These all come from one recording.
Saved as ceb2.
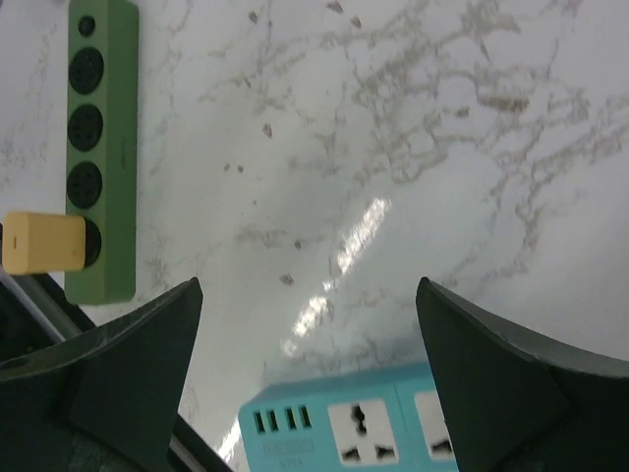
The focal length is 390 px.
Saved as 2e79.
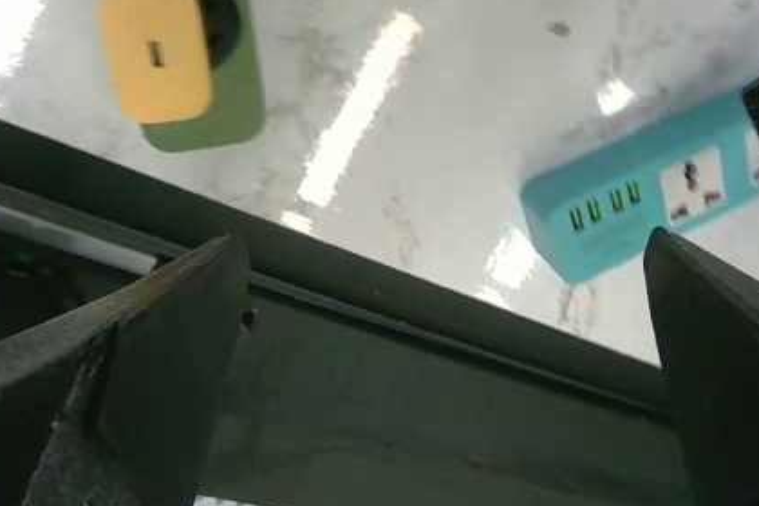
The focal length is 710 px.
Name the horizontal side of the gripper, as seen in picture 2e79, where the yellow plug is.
left
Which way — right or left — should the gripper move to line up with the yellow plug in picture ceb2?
left
